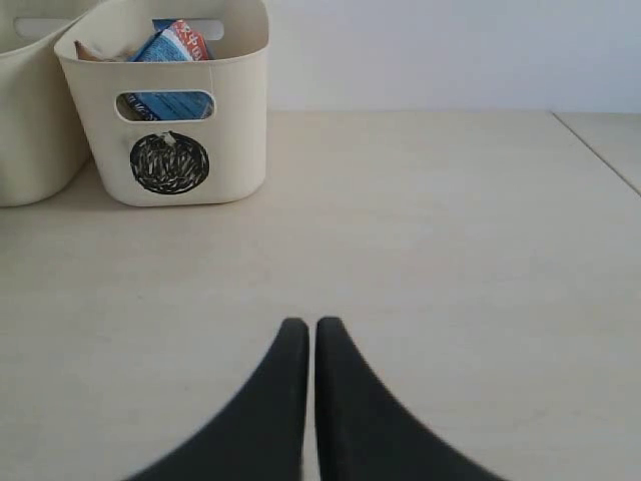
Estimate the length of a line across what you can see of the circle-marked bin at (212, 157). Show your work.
True size ≈ 15.7 cm
Edge pixels: (75, 103), (265, 103)
Size in pixels = 265 - 75 = 190 px
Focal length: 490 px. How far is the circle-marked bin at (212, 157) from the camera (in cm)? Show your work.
Depth = focal length · true size / size in pixels = 490 · 15.7 / 190 = 40.5 cm
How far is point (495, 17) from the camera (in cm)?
59.2
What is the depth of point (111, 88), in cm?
38.9
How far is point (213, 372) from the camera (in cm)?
32.0
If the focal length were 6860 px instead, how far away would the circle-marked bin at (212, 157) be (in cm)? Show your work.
Depth = focal length · true size / size in pixels = 6860 · 15.7 / 190 = 566.9 cm
